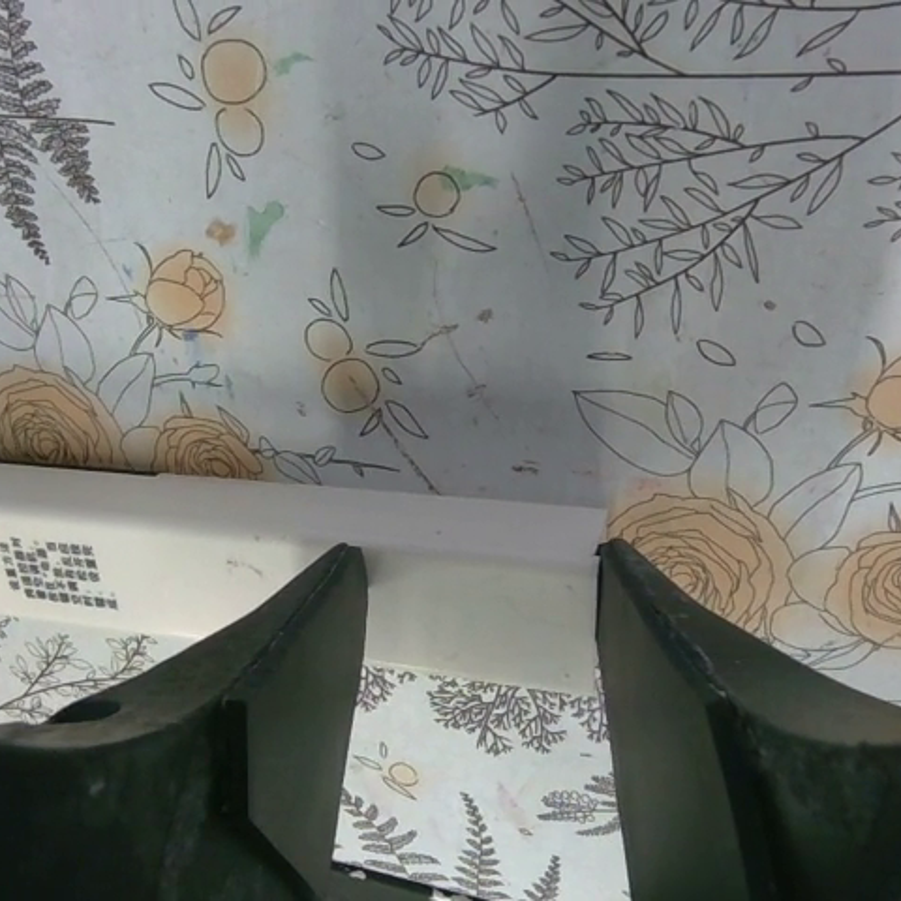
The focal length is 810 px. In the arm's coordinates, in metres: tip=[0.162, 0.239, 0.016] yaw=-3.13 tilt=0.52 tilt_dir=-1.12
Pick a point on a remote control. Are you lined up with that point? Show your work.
Remote control: at (243, 554)
Where the gripper would land: (478, 559)
Gap right in the picture ≈ -0.043 m
Gap up in the picture ≈ 0.000 m
Picture right, in the arm's axes = (cos(yaw), sin(yaw)) = (cos(-3.13), sin(-3.13)) = (-1.000, -0.012)
Picture up, in the arm's axes = (-sin(yaw), cos(yaw)) = (0.012, -1.000)
Move = gap right × picture right + gap up × picture up = -0.043 × (-1.000, -0.012) + 0.000 × (0.012, -1.000) = (0.043, 0.001) m
Goal = tip + move = (0.162, 0.239) + (0.043, 0.001) = (0.205, 0.240) m
Distance to move = √(0.043² + 0.001²) = 0.043 m
Lined up (within 0.02 m)? 0.043 ≥ 0.02, so no
